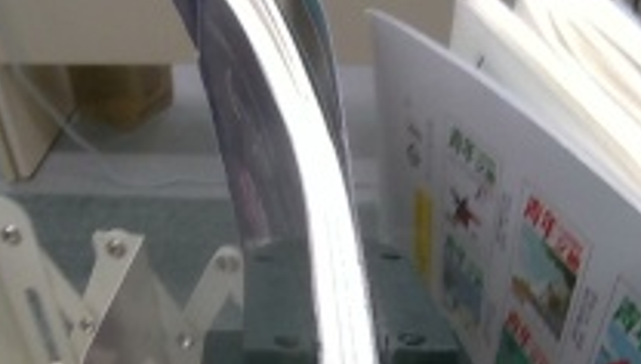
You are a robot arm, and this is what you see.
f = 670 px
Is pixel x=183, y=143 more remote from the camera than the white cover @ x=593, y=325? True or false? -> true
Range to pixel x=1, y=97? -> 160.0 cm
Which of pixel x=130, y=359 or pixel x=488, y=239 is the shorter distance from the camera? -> pixel x=488, y=239
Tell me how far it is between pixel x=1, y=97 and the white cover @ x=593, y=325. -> 170.0 cm
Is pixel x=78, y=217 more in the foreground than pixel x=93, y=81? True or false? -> true
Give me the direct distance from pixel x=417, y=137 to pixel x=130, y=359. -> 15.5 cm
